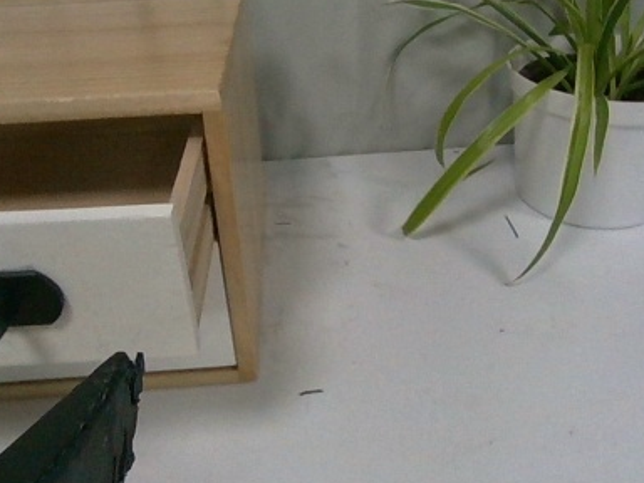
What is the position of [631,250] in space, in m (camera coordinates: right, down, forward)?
(0.269, 0.008, 0.577)

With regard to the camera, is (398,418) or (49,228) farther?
(398,418)

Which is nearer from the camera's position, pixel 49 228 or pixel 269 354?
pixel 49 228

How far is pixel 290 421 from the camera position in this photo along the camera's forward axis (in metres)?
0.437

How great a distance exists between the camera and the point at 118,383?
0.310ft

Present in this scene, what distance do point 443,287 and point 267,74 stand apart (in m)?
0.286

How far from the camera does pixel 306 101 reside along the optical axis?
69.5 centimetres

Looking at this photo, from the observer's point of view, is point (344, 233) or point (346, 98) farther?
point (346, 98)

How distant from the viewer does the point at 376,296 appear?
54.1 centimetres

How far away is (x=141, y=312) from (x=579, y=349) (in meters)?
0.326

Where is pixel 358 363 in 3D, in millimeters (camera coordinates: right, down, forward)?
(26, 86, 479)

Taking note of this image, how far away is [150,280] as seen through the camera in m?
0.286

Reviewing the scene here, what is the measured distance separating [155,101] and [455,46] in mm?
412

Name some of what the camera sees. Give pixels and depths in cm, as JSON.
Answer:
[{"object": "drawer", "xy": [111, 257], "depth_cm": 27.8}]

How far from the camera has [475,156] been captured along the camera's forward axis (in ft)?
1.739

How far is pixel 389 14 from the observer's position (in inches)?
25.32

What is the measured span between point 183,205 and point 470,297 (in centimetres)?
30.9

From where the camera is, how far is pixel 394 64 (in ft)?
2.218
